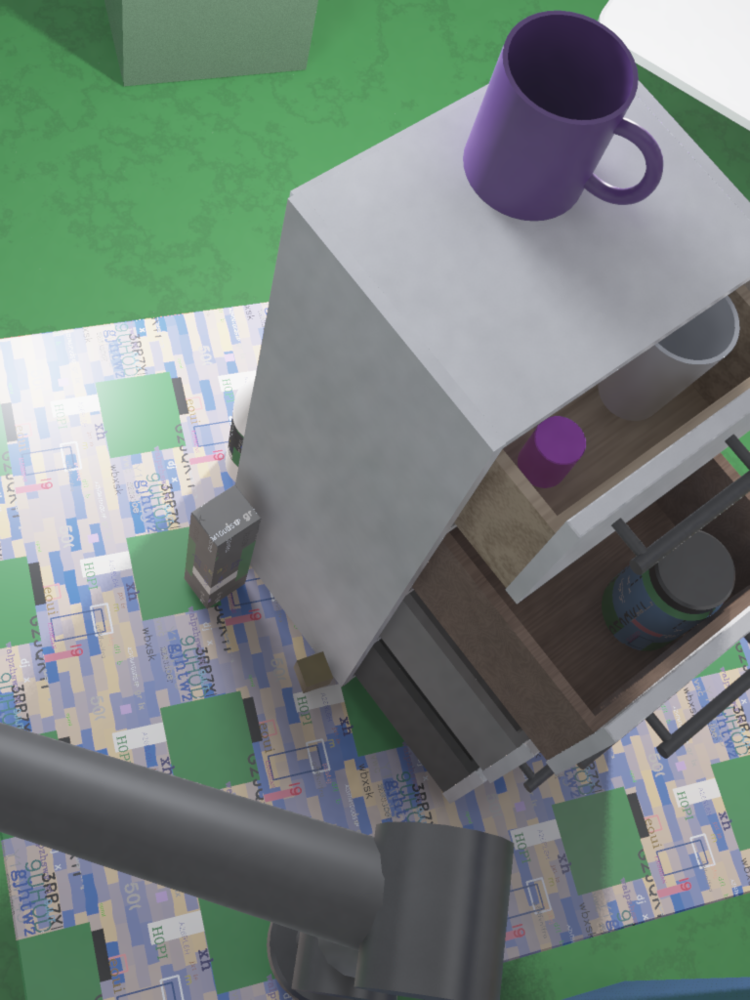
What is the distance between the camera and the cylinder located at (552, 451)? 32.1 in
Is the mug located at (542, 145) less than 10 in from the camera? (yes/no) no
What's the camera depth reading for the block located at (312, 672)? 47.3 in
how far away is the spot at pixel (550, 538) from the cylinder located at (552, 451) 3.9 in
How far is the block located at (312, 672) from the mug located at (542, 145)? 25.2 in
